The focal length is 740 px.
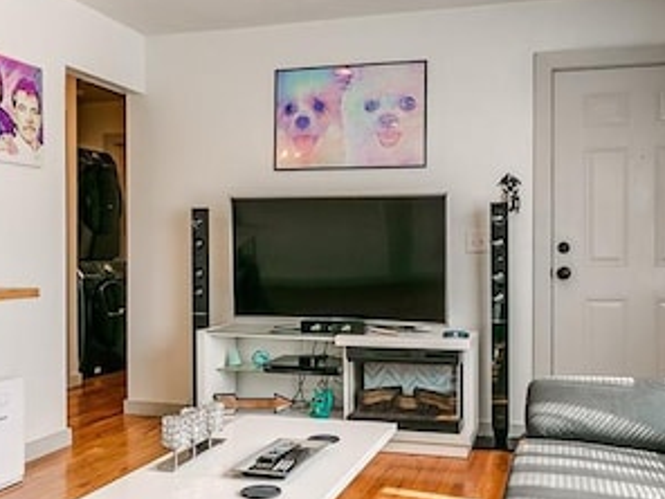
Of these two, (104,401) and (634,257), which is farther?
(104,401)

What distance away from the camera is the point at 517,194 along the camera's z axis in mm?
4263

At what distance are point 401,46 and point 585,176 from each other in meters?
1.35

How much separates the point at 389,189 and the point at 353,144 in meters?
0.36

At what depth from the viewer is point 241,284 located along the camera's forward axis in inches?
180

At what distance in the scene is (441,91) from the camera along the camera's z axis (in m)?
4.40

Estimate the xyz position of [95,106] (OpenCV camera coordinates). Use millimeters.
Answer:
(-2188, -1323, 6955)

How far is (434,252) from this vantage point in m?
4.20

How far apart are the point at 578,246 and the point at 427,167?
0.99 m

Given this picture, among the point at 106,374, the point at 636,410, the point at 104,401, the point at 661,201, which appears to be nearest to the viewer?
the point at 636,410

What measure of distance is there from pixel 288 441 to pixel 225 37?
10.7 feet

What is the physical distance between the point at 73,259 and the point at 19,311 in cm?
213

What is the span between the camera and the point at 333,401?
4420 millimetres

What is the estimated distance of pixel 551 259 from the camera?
424 cm

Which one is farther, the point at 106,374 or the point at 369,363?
the point at 106,374

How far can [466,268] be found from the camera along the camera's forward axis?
14.3 ft

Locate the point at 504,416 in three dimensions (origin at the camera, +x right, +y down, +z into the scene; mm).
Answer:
(970, 940, 4092)

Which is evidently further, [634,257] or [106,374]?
[106,374]

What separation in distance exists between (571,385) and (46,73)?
3.19 metres

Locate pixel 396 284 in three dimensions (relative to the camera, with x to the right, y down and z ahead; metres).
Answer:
(0.38, 0.20, 4.28)

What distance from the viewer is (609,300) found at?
4.15 m

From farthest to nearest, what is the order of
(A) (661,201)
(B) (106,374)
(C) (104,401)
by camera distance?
(B) (106,374) → (C) (104,401) → (A) (661,201)

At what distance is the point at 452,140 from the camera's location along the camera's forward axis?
14.4 ft
